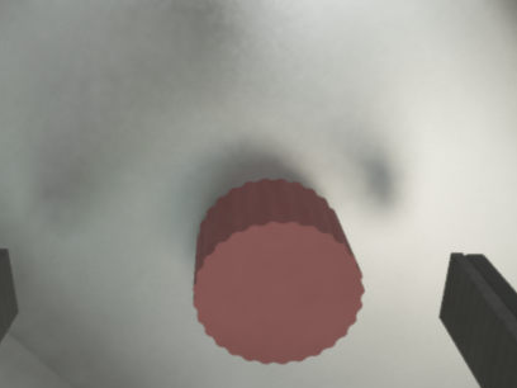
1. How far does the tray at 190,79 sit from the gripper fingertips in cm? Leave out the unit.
4.2
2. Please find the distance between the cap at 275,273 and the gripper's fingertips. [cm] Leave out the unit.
1.0
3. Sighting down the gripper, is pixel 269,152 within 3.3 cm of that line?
Yes.
